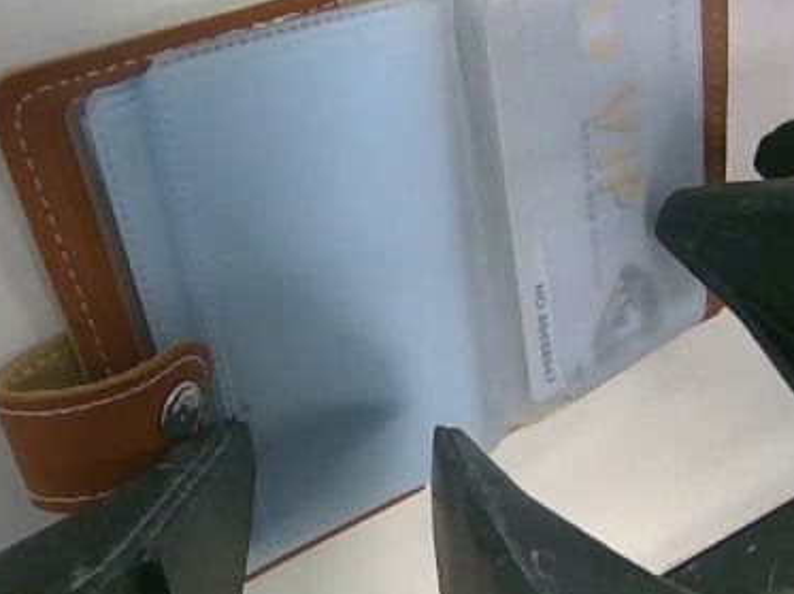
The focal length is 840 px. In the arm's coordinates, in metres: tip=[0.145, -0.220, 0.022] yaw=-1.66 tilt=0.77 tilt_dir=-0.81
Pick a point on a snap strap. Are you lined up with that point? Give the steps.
Snap strap: at (103, 422)
Going straight down, the gripper lands at: (320, 424)
Error right in the image ≈ -0.042 m
Error up in the image ≈ 0.015 m
Image right, in the arm's axes = (cos(yaw), sin(yaw)) = (cos(-1.66), sin(-1.66)) = (-0.089, -0.996)
Image up, in the arm's axes = (-sin(yaw), cos(yaw)) = (0.996, -0.089)
Move = error right · image right + error up · image up = -0.042 · (-0.089, -0.996) + 0.015 · (0.996, -0.089) = (0.019, 0.040) m
Goal = tip + move = (0.145, -0.220) + (0.019, 0.040) = (0.164, -0.180) m
Length of the move = √(0.019² + 0.040²) = 0.044 m
Lined up (within 0.02 m)? 0.044 ≥ 0.02, so no
